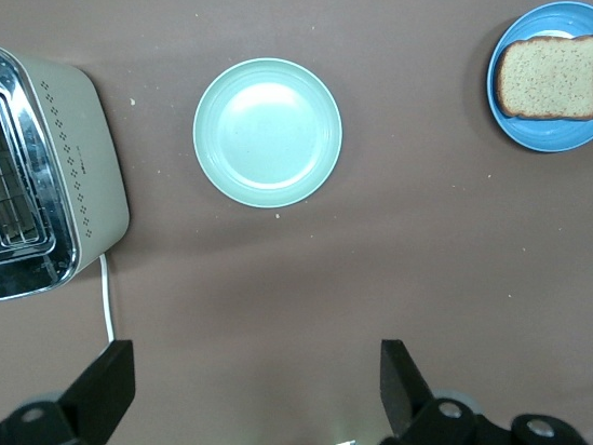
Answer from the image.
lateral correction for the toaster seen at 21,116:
left
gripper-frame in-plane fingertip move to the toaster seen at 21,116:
left by 239 millimeters and up by 112 millimeters
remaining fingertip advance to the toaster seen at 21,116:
237 millimeters
